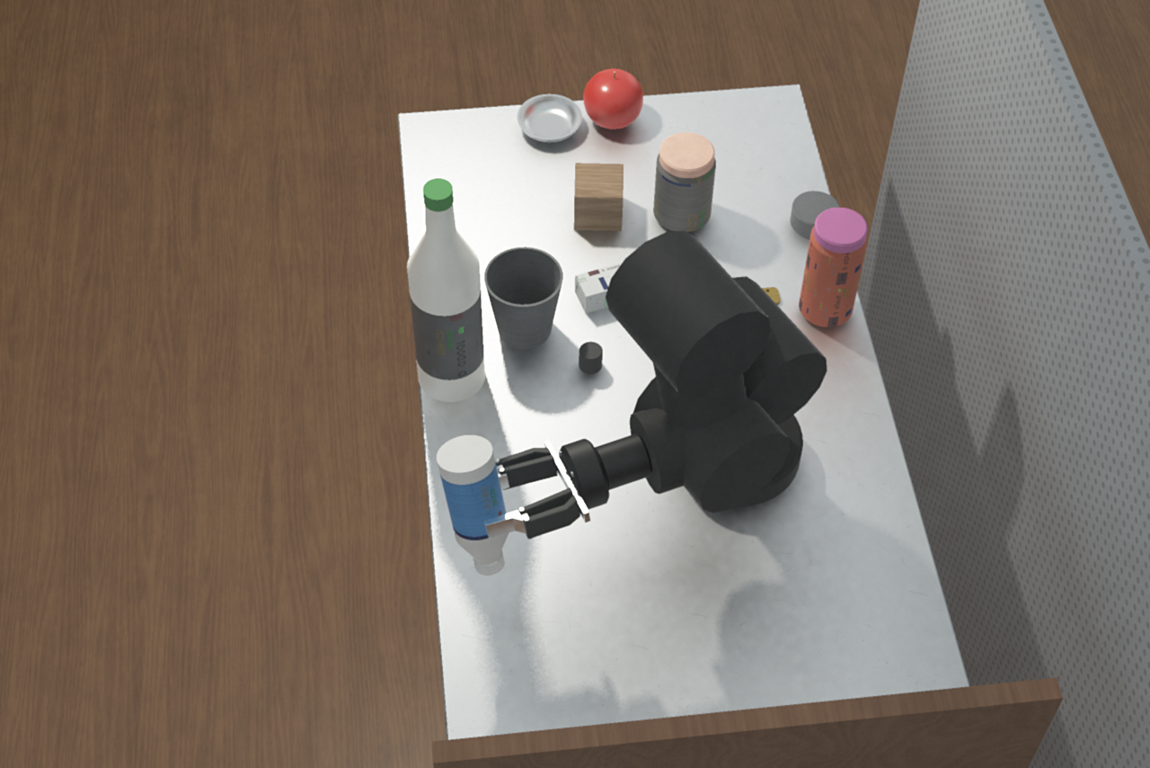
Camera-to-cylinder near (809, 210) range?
approx. 2.08 meters

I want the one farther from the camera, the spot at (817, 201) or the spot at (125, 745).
the spot at (125, 745)

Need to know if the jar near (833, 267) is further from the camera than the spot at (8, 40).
nope

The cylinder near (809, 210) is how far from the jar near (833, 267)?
approx. 0.18 meters

